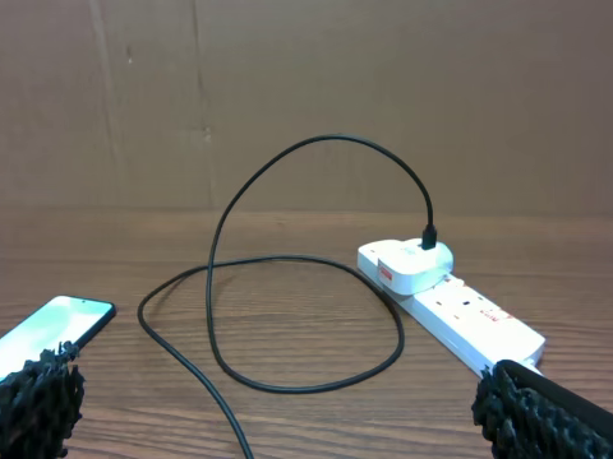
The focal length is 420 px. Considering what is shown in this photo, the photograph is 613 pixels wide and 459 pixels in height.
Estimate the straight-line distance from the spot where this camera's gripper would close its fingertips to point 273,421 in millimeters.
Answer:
229

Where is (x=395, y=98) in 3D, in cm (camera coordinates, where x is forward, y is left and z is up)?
(56.4, -11.9, 17.7)

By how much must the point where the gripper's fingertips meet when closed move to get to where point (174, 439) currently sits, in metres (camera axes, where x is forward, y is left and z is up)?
(0.188, 0.088, -0.112)

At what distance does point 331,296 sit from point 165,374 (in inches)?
7.12

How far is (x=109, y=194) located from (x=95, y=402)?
415 millimetres

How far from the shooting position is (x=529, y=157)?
0.59 m

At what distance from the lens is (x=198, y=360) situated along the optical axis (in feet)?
1.15

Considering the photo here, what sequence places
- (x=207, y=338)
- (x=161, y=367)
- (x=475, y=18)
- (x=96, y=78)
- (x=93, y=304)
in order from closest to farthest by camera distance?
(x=161, y=367) < (x=207, y=338) < (x=93, y=304) < (x=475, y=18) < (x=96, y=78)

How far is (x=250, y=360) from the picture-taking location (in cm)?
35.2

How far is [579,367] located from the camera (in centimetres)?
34.6

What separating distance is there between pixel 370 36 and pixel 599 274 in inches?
15.37

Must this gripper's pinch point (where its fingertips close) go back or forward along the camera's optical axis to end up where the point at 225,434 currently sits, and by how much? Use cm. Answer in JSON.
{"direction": "forward", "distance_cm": 19.3}

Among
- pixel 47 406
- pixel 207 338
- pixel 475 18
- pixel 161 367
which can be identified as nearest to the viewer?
pixel 47 406

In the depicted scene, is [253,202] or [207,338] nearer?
[207,338]

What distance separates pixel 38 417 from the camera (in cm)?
7.6

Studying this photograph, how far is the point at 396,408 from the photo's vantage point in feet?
1.01

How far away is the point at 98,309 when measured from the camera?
400mm

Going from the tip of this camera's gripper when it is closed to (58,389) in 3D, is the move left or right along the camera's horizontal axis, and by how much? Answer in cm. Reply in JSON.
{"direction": "left", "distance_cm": 4.7}

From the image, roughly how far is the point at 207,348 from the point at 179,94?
376mm

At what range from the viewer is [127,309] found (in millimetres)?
416

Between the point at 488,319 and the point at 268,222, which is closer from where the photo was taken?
the point at 488,319

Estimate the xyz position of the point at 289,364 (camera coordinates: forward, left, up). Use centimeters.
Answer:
(34.9, 1.5, -11.3)

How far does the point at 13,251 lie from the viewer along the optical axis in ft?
1.71

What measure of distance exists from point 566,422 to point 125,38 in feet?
2.07

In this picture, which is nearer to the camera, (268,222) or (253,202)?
(268,222)

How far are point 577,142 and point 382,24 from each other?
0.31 meters

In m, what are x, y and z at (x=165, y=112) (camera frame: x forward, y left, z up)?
(0.588, 0.204, 0.168)
